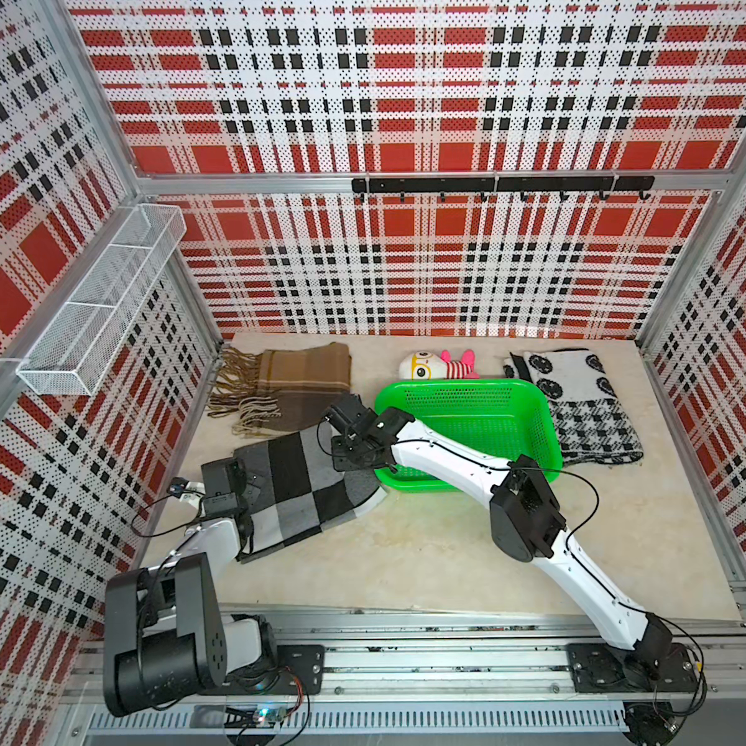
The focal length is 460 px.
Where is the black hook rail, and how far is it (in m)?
(480, 186), 0.903 m
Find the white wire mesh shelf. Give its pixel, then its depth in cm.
(61, 360), 68.9 cm
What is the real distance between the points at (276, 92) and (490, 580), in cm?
95.8
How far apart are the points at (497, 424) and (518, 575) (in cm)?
34.2
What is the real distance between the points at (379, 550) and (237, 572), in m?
0.267
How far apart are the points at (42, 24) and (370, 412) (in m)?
0.782
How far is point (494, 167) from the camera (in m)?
0.914
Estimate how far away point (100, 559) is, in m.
0.827
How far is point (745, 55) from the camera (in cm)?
77.0
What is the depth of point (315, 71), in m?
0.776
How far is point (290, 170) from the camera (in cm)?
90.6
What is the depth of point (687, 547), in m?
0.886
